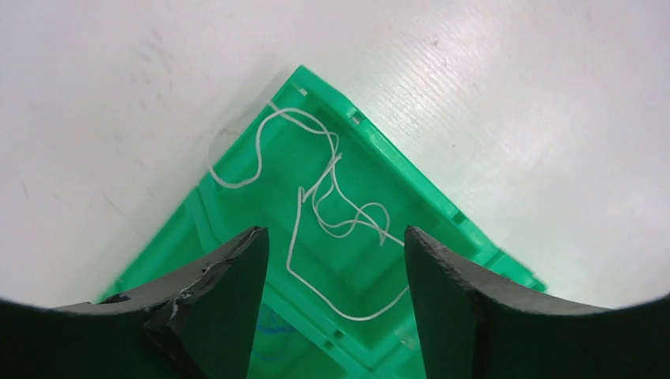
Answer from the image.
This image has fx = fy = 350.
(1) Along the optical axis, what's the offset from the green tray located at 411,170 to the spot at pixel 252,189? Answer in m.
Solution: 0.081 m
